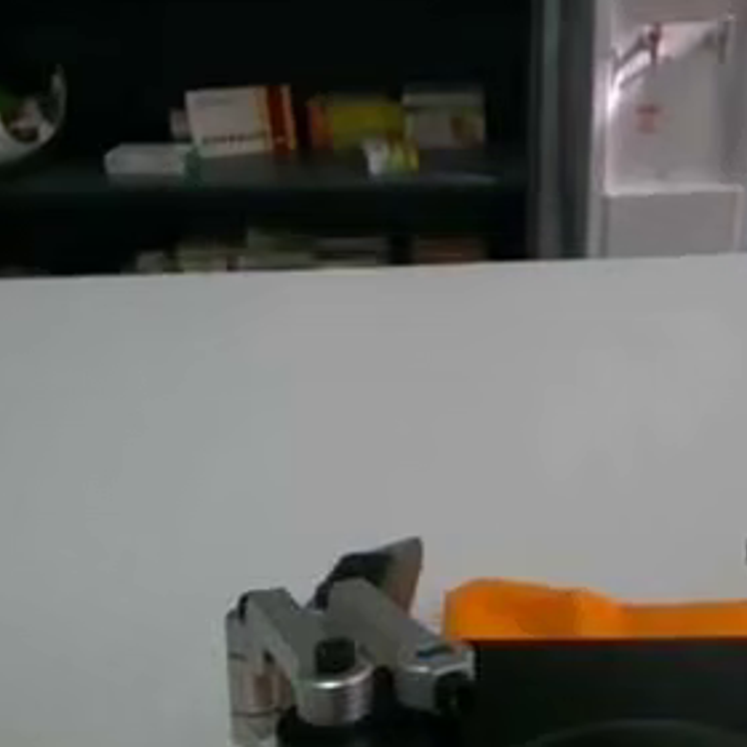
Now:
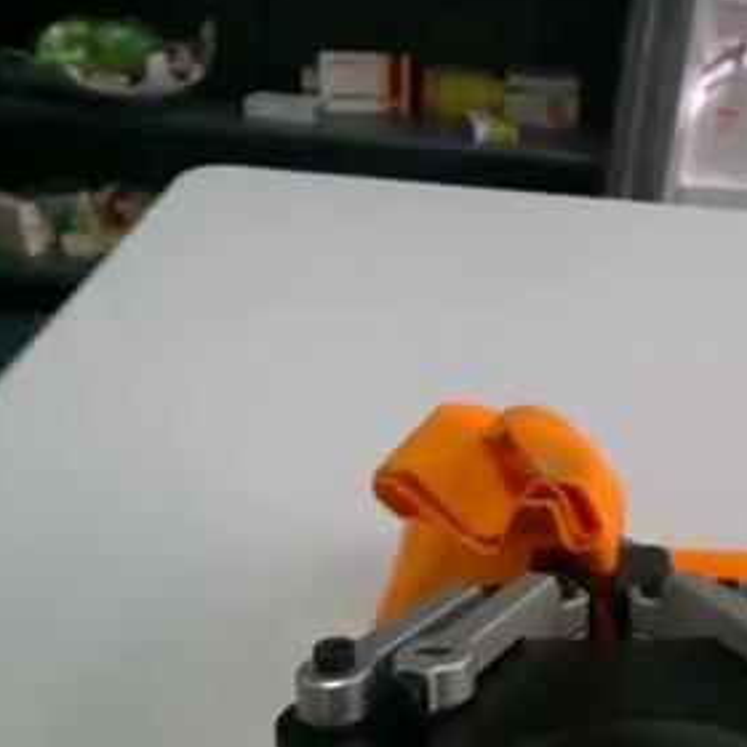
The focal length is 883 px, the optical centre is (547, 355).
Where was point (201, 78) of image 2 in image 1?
[52, 137]
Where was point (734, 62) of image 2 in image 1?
[649, 53]
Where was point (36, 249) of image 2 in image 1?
out of view
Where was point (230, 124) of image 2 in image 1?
[95, 184]
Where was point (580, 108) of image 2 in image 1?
[486, 122]
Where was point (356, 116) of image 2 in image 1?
[236, 159]
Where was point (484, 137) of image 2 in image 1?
[380, 168]
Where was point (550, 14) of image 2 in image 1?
[441, 22]
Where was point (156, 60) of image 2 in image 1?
out of view
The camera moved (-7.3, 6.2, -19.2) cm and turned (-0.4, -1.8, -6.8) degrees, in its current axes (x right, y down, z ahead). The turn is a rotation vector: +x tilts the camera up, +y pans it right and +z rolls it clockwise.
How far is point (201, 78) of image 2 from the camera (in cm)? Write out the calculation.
Match in image 1: (52, 137)
Lens distortion: small
Corrected for the turn = (52, 137) rotated by (0.4, 1.8, 6.8) degrees = (116, 79)
Shift in x = 116 - 201 = -85 px
Pixels from centre = 116 - 547 = -431 px
Depth = (focal length · move right - pixels from centre · move ahead) / shift = (883 · (-7.3) - (-431) · (-19.2)) / (-85) = (-6445.9 - 8275.2) / (-85) = -14721.1 / (-85) = 173.2 cm
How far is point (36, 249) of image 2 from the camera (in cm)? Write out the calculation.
Match in image 1: out of view, so can't triangulate
Depth ≈ 186.2 cm
